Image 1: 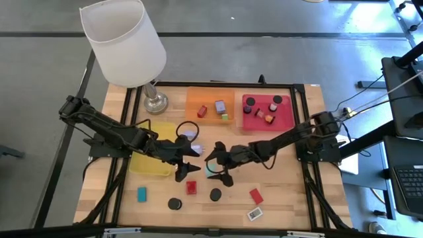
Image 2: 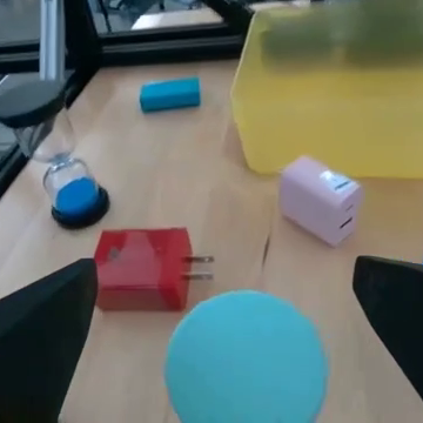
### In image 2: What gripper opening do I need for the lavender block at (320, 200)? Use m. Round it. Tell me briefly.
Around 0.05 metres across.

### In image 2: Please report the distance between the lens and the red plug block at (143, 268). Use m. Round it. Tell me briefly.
Depth: 0.22 metres.

